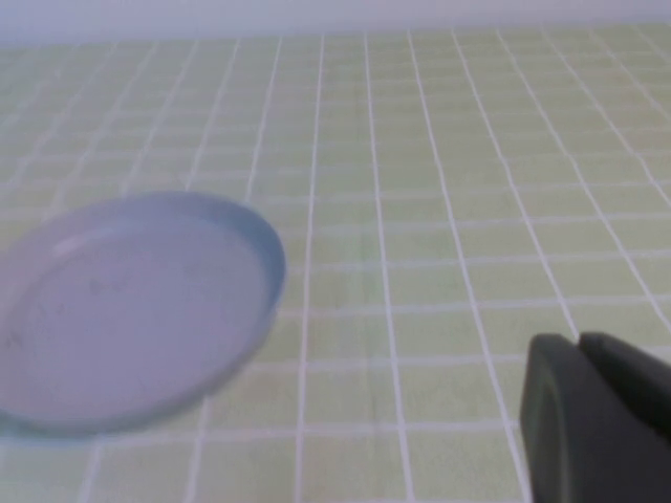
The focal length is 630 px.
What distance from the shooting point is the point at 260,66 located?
0.664 metres

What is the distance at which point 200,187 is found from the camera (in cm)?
48.7

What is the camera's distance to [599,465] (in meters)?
0.076

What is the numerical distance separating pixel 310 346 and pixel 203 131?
0.928 ft

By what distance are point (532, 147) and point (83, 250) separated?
0.338 meters

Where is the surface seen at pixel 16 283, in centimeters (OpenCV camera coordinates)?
(-19.6, 1.1, 39.7)

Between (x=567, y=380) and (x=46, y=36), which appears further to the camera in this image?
(x=46, y=36)

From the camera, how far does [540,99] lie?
558 millimetres

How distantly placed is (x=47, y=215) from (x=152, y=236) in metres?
0.098

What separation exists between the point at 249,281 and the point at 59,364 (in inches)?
4.50

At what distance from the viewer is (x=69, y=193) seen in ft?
1.624

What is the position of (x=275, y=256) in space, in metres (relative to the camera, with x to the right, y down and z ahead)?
(-0.036, -0.006, 0.394)

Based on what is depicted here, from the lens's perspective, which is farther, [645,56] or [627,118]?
[645,56]

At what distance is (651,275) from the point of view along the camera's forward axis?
37.5 centimetres

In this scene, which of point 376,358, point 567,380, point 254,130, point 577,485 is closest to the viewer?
point 577,485

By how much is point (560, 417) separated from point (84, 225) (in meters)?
0.403

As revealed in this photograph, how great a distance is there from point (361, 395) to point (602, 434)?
0.243m

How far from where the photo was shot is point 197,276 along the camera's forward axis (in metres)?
0.398

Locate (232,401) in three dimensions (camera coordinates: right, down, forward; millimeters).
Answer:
(-52, 70, 325)

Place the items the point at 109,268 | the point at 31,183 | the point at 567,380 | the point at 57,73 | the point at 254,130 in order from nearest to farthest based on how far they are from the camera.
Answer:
1. the point at 567,380
2. the point at 109,268
3. the point at 31,183
4. the point at 254,130
5. the point at 57,73

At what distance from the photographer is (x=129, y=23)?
2.421ft

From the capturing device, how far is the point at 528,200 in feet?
1.444

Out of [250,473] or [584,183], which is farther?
[584,183]
